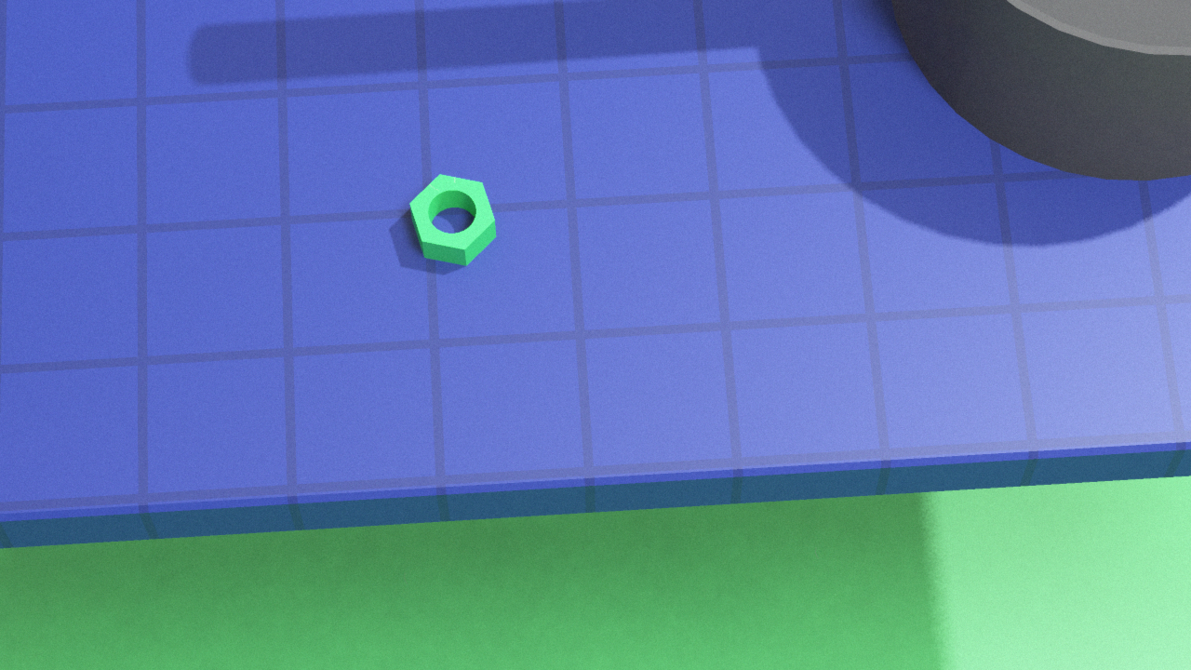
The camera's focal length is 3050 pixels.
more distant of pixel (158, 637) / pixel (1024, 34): pixel (158, 637)
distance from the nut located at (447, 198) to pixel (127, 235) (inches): 4
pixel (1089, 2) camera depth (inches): 42
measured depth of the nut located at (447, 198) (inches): 41
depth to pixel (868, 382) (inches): 40
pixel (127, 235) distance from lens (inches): 41
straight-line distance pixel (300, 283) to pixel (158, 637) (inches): 29
